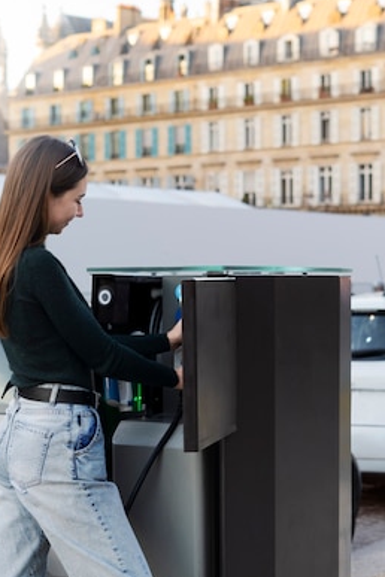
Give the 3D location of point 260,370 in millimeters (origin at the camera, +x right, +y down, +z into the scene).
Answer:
(186, 225, 3794)

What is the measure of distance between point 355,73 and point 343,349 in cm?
7606

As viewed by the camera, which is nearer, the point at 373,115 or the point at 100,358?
the point at 100,358

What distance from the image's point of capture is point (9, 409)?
359 centimetres

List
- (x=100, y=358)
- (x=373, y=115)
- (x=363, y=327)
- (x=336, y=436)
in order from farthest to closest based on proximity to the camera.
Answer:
1. (x=373, y=115)
2. (x=363, y=327)
3. (x=336, y=436)
4. (x=100, y=358)

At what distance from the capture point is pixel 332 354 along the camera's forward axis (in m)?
4.11

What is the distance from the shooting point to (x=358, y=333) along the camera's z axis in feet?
30.3

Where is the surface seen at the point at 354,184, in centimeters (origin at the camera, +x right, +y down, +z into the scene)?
(913, -589, 7828)

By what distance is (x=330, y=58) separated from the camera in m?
79.4

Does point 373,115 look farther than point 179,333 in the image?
Yes

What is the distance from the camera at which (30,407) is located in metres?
3.50

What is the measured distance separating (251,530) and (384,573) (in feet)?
9.49

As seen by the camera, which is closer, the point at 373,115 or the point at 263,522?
the point at 263,522

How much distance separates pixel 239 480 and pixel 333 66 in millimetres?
77234

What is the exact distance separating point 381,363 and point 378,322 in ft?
1.19

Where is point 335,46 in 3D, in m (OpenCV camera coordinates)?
(8.15, -13.82, 79.72)

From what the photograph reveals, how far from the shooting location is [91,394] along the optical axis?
355 cm

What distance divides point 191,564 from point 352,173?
248 ft

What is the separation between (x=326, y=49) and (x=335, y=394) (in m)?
77.2

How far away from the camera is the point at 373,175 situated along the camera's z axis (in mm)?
77655

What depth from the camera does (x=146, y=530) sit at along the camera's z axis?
3.74 m

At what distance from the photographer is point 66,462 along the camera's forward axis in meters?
3.46

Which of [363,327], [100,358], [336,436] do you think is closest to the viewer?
[100,358]
